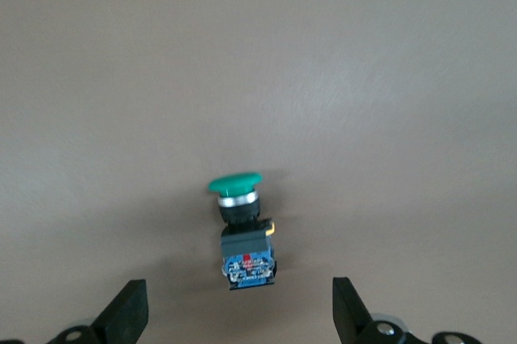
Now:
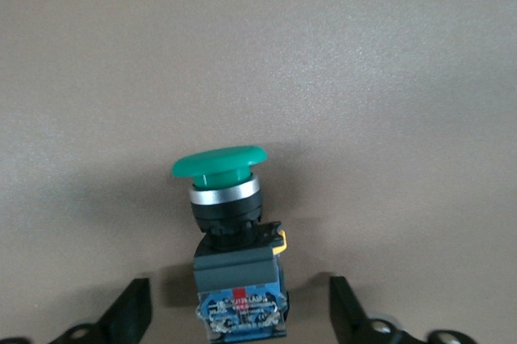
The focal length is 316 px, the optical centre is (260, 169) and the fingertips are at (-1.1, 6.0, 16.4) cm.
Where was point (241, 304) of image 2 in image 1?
[248, 264]
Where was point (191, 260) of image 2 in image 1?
[219, 239]
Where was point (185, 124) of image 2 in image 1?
[212, 159]
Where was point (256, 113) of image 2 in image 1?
[257, 152]
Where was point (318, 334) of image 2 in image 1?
[297, 288]
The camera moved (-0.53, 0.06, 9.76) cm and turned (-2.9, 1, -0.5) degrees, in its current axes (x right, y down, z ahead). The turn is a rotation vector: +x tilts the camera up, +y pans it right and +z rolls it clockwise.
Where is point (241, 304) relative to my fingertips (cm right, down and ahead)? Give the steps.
Same point in image 1: (248, 264)
Lens distortion: small
With the camera's turn undone = (248, 264) rotated by (2.9, -1, 0.5) degrees = (242, 247)
Shift in y = 247 - 304 = -57 px
Pixels from centre = 247 - 169 = 78 px
Depth = (focal length * move down - pixels from centre * move ahead) / shift = (316 * 0.06 - 78 * 9.76) / (-57) = (18.96 - 761.28) / (-57) = -742.32 / (-57) = 13.0 cm
Right of the camera = (x - centre x) * depth / focal length = (241 - 260) * 13.0 / 316 = -0.8 cm
Down from the camera = (y - centre y) * depth / focal length = (304 - 169) * 13.0 / 316 = 5.6 cm
From the fingertips = (right, down, depth) - fingertips = (-0.8, 5.6, 13.0) - (-1.1, 6.0, 16.4) = (0.3, -0.4, -3.4) cm
Would the fingertips close on that exact spot? maybe
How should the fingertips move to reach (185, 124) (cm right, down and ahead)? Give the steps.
Same point in image 1: (212, 159)
Lens distortion: small, but the parallax is too slight for a reliable depth
Depth by eye: about 14.6 cm
Right of the camera = (x - centre x) * depth / focal length = (185 - 260) * 14.6 / 316 = -3.5 cm
Down from the camera = (y - centre y) * depth / focal length = (124 - 169) * 14.6 / 316 = -2.1 cm
From the fingertips = (right, down, depth) - fingertips = (-3.5, -2.1, 14.6) - (-1.1, 6.0, 16.4) = (-2.4, -8.1, -1.8) cm
Would the fingertips close on that exact spot? no
